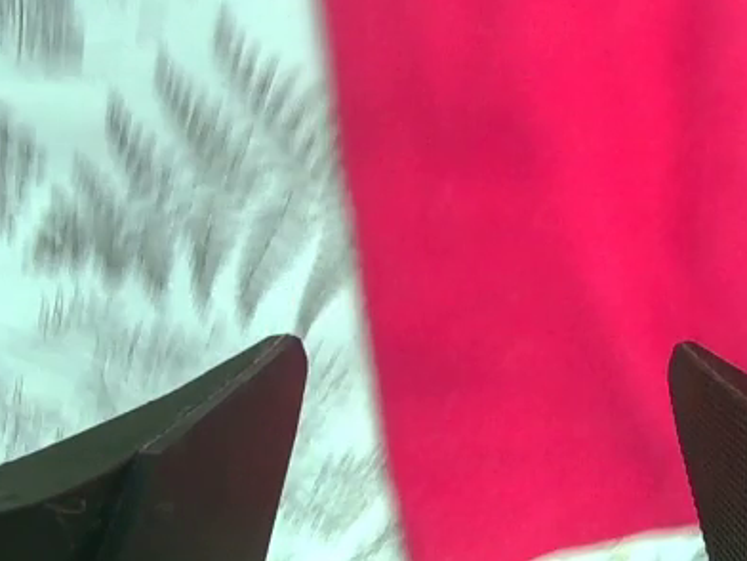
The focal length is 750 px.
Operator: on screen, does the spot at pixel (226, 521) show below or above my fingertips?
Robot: Below.
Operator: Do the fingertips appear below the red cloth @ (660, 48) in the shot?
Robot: Yes.
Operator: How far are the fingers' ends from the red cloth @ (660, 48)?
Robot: Approximately 0.119 m.
